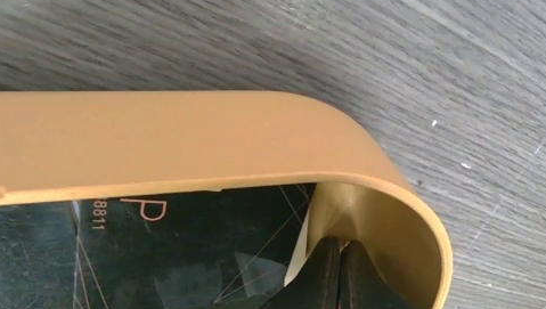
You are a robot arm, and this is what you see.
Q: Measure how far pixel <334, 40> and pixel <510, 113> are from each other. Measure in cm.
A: Approximately 6.2 centimetres.
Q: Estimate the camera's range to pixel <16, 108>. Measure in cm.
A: Approximately 9.8 centimetres.
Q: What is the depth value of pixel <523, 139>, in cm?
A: Approximately 14.7 centimetres.
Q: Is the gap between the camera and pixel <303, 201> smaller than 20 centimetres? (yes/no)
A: Yes.
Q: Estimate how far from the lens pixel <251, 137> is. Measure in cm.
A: Approximately 9.3 centimetres.
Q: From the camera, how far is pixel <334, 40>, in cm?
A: Approximately 11.9 centimetres.
